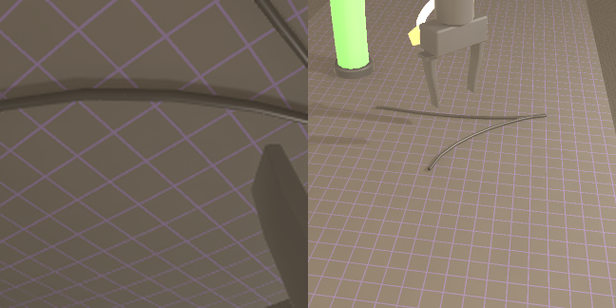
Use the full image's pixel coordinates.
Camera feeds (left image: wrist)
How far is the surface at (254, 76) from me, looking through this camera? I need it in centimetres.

Around 18.3 cm

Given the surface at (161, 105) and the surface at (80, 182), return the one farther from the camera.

The surface at (80, 182)

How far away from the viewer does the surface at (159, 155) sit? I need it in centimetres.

Around 21.6 cm

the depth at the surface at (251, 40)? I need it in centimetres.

Around 17.0 cm

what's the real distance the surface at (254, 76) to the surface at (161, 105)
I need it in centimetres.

Around 4.8 cm

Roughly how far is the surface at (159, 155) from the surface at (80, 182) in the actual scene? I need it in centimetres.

Around 5.1 cm

